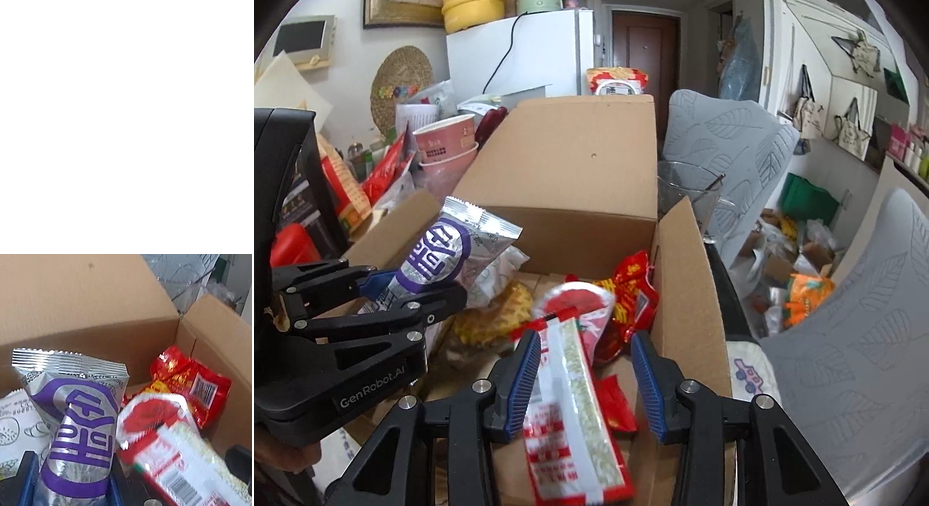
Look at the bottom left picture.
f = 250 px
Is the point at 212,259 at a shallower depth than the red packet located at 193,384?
no
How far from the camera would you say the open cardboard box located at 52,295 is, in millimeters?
About 212 millimeters from the camera.
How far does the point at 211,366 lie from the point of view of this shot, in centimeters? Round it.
I'd say 22 centimeters.
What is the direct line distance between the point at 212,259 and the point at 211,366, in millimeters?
~285 millimeters
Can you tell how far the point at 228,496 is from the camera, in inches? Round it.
6 inches, roughly.
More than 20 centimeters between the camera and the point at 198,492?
no
